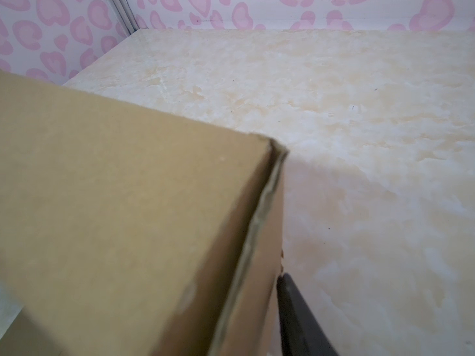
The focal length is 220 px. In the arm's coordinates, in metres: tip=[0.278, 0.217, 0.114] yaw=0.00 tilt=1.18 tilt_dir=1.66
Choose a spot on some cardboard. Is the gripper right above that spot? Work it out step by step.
Cardboard: pixel (116, 205)
Where the gripper would land: (268, 320)
Error right in the image ≈ -0.018 m
Error up in the image ≈ 0.005 m
Image right, in the arm's axes = (cos(yaw), sin(yaw)) = (cos(0.00), sin(0.00)) = (1.000, 0.000)
Image up, in the arm's axes = (-sin(yaw), cos(yaw)) = (0.000, 1.000)
Move = error right × image right + error up × image up = -0.018 × (1.000, 0.000) + 0.005 × (0.000, 1.000) = (-0.018, 0.005) m
New position = tip + move = (0.278, 0.217) + (-0.018, 0.005) = (0.260, 0.222) m
Length of the move = √((-0.018)² + 0.005²) = 0.019 m
Lined up (within 0.02 m)? 0.019 < 0.02, so yes
